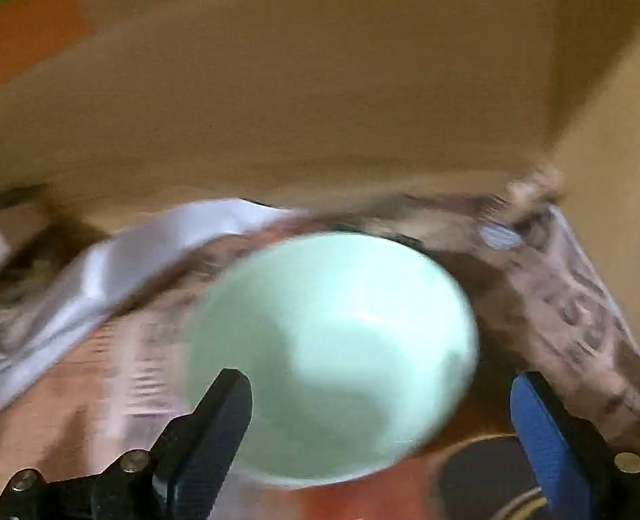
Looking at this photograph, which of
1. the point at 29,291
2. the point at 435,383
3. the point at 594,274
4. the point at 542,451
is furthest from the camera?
the point at 29,291

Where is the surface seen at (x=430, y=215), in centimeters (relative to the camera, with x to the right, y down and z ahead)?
(8.3, -3.4, 31.1)

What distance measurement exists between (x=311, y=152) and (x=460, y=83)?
0.371ft

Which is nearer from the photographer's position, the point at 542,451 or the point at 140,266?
the point at 542,451

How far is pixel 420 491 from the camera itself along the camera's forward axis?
170mm

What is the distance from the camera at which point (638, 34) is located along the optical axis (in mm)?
131

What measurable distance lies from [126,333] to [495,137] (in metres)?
0.301

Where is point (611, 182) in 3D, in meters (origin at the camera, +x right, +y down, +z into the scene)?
(0.158, -0.045, 0.186)

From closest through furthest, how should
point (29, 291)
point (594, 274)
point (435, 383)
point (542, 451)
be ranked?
point (542, 451) < point (435, 383) < point (594, 274) < point (29, 291)

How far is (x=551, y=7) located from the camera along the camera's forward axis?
19.9 centimetres

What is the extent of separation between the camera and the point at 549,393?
86 mm

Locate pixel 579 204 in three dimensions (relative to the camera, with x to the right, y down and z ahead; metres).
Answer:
(0.165, -0.037, 0.230)

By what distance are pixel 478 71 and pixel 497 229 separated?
0.124 metres

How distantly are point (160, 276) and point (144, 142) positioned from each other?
0.105 m

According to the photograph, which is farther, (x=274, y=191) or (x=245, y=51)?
(x=274, y=191)

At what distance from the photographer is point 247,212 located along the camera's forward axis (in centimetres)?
32.0

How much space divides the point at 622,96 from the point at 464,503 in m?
0.215

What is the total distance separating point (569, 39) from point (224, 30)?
0.216m

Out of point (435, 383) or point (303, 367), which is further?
point (303, 367)

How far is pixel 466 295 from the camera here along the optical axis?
25.2 centimetres

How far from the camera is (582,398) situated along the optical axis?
0.604ft

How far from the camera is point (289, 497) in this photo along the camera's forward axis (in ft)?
0.594

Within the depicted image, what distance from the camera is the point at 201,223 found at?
32.6cm
